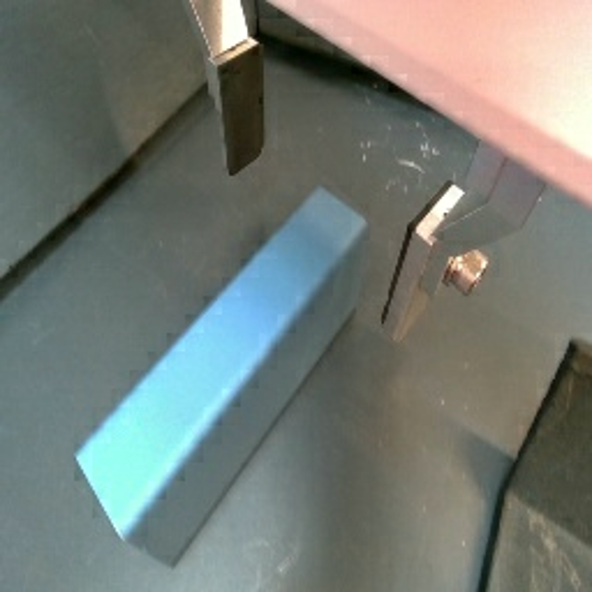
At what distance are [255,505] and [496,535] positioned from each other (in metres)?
0.075

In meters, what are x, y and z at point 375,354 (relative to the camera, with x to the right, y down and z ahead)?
(0.034, 0.017, 0.144)

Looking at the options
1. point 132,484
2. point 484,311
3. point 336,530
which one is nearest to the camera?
point 132,484

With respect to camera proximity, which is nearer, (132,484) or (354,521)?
(132,484)

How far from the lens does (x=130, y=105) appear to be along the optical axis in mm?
198

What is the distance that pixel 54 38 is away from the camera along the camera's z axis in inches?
6.96

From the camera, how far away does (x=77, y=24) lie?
0.183 m

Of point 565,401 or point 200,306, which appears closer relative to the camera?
point 565,401

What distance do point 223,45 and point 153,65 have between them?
0.321 feet

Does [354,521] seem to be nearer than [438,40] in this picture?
No

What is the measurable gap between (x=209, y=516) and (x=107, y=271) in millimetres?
101

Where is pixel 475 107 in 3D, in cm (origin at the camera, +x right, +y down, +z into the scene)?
(3.2, -2.4, 6.1)

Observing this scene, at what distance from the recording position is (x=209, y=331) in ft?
0.351

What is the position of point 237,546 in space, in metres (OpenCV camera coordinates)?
(-0.017, 0.060, 0.115)

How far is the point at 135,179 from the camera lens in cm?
20.0

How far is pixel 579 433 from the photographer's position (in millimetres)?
103

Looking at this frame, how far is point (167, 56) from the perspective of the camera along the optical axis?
21.1 centimetres

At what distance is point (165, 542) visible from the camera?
0.333 feet

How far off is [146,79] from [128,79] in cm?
1.0

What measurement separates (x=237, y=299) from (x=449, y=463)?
84 mm

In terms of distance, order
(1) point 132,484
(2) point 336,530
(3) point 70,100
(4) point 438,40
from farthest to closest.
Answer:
(3) point 70,100 > (2) point 336,530 > (1) point 132,484 > (4) point 438,40

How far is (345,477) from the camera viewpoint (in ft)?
0.406

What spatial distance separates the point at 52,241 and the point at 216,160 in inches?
3.51
